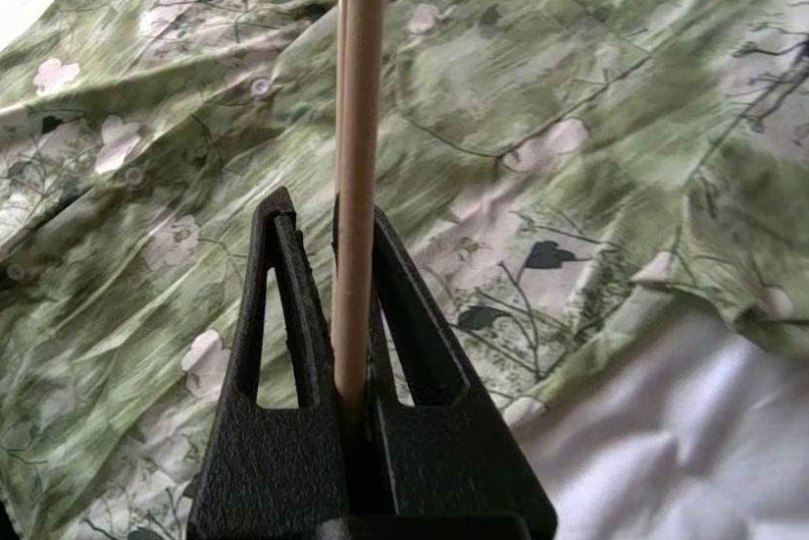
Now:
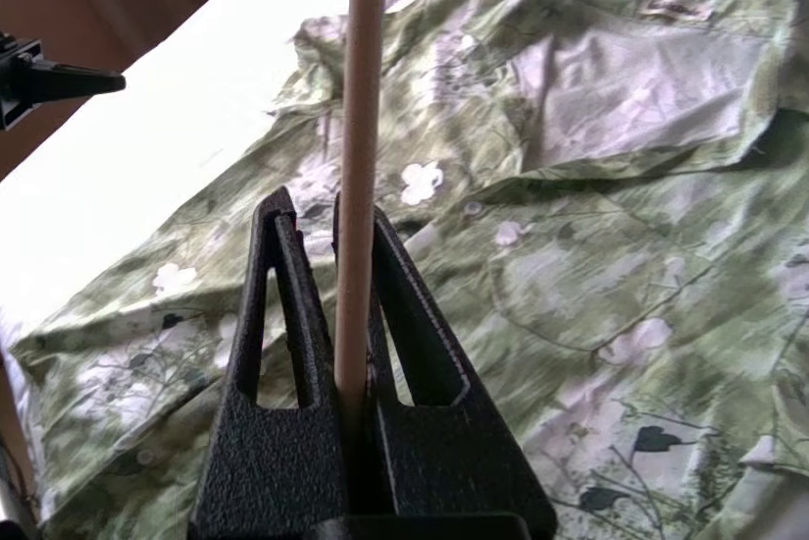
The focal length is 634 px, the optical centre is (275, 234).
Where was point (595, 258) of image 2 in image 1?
[519, 48]
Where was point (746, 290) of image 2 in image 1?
[681, 85]
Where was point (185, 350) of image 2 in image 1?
[66, 156]
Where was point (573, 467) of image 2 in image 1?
[457, 285]
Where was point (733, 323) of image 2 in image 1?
[658, 125]
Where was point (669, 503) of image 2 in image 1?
[549, 322]
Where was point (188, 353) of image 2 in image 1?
[69, 161]
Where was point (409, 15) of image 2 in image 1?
out of view
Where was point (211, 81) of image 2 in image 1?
out of view
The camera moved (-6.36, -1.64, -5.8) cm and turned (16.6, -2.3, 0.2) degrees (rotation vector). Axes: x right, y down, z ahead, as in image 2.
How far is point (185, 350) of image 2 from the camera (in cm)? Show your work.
In image 1: (66, 156)
Lens distortion: small
With the camera's turn undone = (66, 156) rotated by (-16.6, 2.3, -0.2) degrees = (93, 342)
Parallax in x = 93 - 185 = -92 px
Pixels from centre = 93 - 275 = -182 px
Depth = (focal length · move right - pixels from centre · move ahead) / parallax = (634 · (-6.36) - (-182) · (-5.8)) / (-92) = (-4032.24 - 1055.6) / (-92) = -5087.84 / (-92) = 55.3 cm
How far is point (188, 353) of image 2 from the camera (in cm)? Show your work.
In image 1: (69, 161)
Lens distortion: small
With the camera's turn undone = (69, 161) rotated by (-16.6, 2.3, -0.2) degrees = (95, 347)
Parallax in x = 95 - 188 = -93 px
Pixels from centre = 95 - 275 = -180 px
Depth = (focal length · move right - pixels from centre · move ahead) / parallax = (634 · (-6.36) - (-180) · (-5.8)) / (-93) = (-4032.24 - 1044) / (-93) = -5076.24 / (-93) = 54.6 cm
